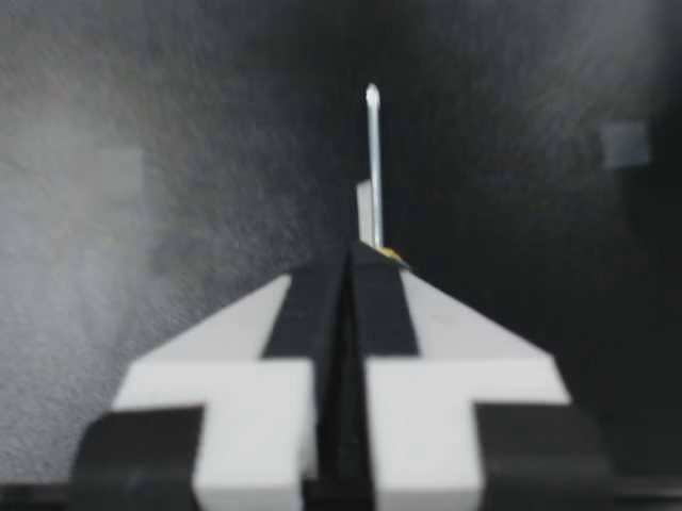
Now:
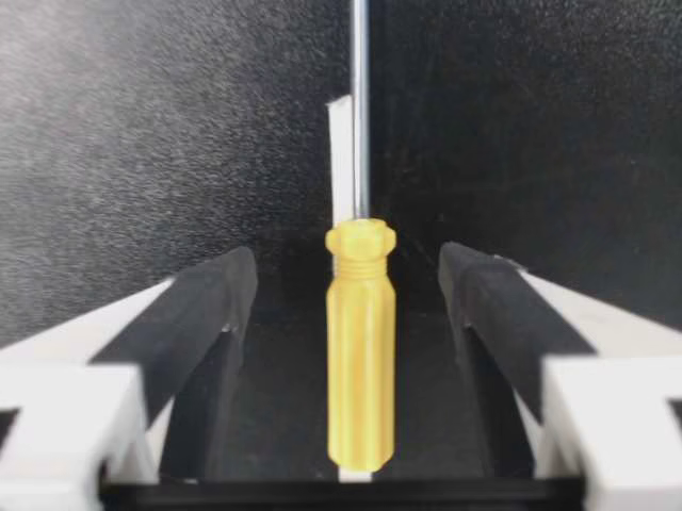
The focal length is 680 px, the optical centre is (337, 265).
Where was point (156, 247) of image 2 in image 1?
[249, 271]
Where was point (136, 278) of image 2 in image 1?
[235, 292]
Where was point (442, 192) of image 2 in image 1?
[428, 234]
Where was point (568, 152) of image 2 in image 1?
[504, 209]
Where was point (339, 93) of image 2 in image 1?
[363, 178]
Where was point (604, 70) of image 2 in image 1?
[519, 162]
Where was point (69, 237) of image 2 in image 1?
[195, 266]
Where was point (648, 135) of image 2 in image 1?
[551, 198]
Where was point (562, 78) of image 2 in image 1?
[494, 166]
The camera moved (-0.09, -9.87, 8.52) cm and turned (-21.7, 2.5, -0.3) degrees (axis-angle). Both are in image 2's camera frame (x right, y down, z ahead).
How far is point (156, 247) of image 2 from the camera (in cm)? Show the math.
Same point in image 1: (249, 271)
Lens distortion: small
With the camera's turn undone = (249, 271) rotated by (21.7, -2.5, 0.3) degrees = (211, 0)
Parallax in y = 0 − 247 = -247 px
Pixels from centre = 0 − 265 = -265 px
Depth = (focal length × move down − pixels from centre × move ahead) ÷ parallax = (680 × (-9.87) − (-265) × 8.52) ÷ (-247) = (-6711.6 − (-2257.8)) ÷ (-247) = -4453.8 ÷ (-247) = 18.0 cm
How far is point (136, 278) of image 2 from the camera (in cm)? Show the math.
Same point in image 1: (235, 292)
Lens distortion: small
With the camera's turn undone = (235, 292) rotated by (21.7, -2.5, 0.3) degrees = (198, 24)
Parallax in y = 24 − 278 = -254 px
Pixels from centre = 24 − 265 = -241 px
Depth = (focal length × move down − pixels from centre × move ahead) ÷ parallax = (680 × (-9.87) − (-241) × 8.52) ÷ (-254) = (-6711.6 − (-2053.32)) ÷ (-254) = -4658.28 ÷ (-254) = 18.3 cm
